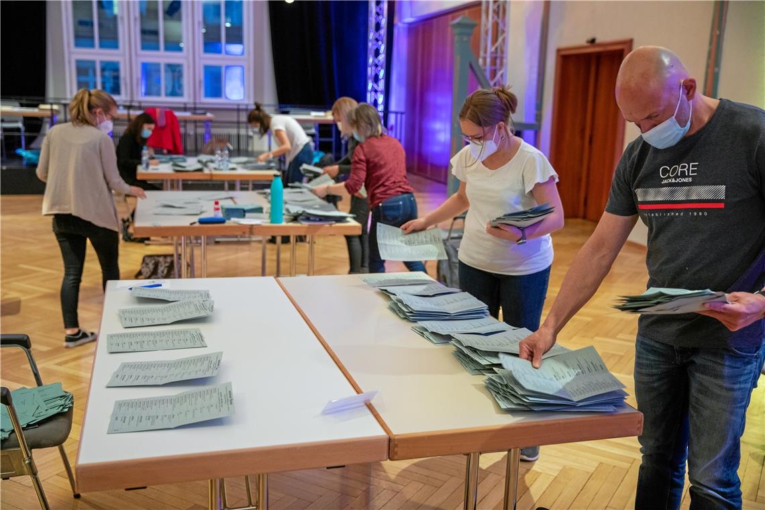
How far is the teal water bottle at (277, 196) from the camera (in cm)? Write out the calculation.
Opposite edges: (276, 174), (276, 223)
Actual span: about 27.4 cm
Span in pixels = 223 - 174 = 49 px
Focal length: about 710 px
Depth = focal length * actual span / span in pixels = 710 * 27.4 / 49 = 397.0 cm
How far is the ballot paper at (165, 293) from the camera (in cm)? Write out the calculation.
Opposite edges: (131, 293), (210, 297)
Actual span: about 27.0 cm
Span in pixels = sqrt((210 - 131)^2 + (297 - 293)^2) = 79 px
Depth = focal length * actual span / span in pixels = 710 * 27.0 / 79 = 242.7 cm
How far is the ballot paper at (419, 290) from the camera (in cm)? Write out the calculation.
Opposite edges: (387, 295), (457, 288)
Actual span: about 24.8 cm
Span in pixels = sqrt((457 - 387)^2 + (295 - 288)^2) = 70 px
Depth = focal length * actual span / span in pixels = 710 * 24.8 / 70 = 251.5 cm
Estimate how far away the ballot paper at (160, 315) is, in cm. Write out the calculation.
Opposite edges: (119, 319), (213, 307)
Actual span: about 30.0 cm
Span in pixels = sqrt((213 - 119)^2 + (319 - 307)^2) = 95 px
Depth = focal length * actual span / span in pixels = 710 * 30.0 / 95 = 224.2 cm
